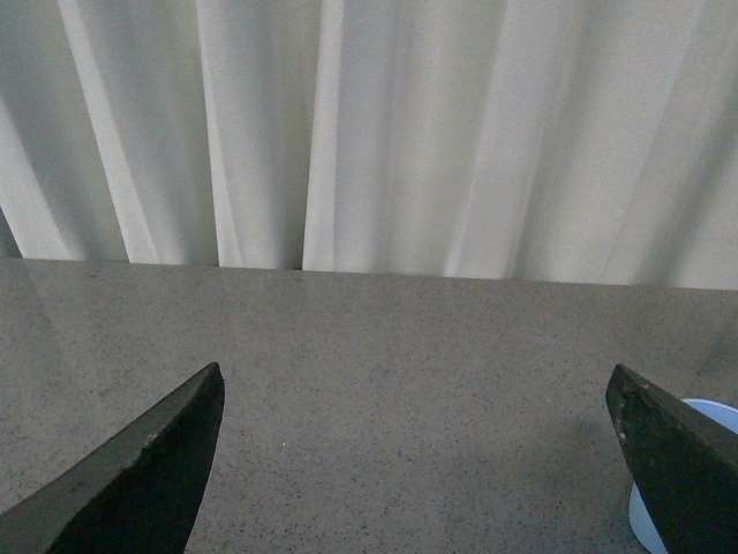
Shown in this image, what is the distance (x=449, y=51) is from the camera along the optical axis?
509 millimetres

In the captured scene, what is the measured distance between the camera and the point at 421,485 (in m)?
0.38

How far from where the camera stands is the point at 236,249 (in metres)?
0.65

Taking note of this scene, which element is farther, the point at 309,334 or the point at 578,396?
the point at 309,334

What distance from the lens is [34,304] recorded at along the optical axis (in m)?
0.57

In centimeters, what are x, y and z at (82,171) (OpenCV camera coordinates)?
(-38.2, -15.0, 60.9)

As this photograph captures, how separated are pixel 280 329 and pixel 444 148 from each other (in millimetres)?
300

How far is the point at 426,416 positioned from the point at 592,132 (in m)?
0.39

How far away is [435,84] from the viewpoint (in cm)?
53.2

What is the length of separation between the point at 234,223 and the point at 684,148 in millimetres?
582

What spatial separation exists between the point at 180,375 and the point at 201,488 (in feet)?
1.38

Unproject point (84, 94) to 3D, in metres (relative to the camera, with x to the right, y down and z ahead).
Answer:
(-0.323, -0.216, 0.519)

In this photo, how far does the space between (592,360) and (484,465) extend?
210 millimetres

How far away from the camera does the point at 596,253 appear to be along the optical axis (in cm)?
64.8

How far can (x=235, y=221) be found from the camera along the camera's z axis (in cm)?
61.2

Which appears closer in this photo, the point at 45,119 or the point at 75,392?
the point at 75,392

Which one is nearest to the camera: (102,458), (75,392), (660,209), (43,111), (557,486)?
(102,458)

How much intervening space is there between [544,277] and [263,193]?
42.1 cm

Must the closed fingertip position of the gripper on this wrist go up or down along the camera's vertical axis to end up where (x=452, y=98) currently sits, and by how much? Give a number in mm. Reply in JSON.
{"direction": "up", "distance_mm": 239}

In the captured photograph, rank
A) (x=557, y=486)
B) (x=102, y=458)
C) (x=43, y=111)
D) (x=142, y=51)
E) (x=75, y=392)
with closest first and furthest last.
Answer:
(x=102, y=458) → (x=557, y=486) → (x=75, y=392) → (x=142, y=51) → (x=43, y=111)

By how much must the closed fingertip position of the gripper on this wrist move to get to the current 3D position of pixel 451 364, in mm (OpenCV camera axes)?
(82, 67, 403)

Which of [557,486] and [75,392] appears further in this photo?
[75,392]

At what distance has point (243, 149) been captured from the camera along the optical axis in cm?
55.4

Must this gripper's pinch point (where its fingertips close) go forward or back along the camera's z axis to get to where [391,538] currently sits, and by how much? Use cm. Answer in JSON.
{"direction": "forward", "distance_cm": 23.4}

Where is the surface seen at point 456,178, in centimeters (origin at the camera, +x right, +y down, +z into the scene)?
(11.2, -13.5, 59.1)

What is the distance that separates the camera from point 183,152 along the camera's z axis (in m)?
0.60

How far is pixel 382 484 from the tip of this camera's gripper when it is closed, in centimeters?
30.7
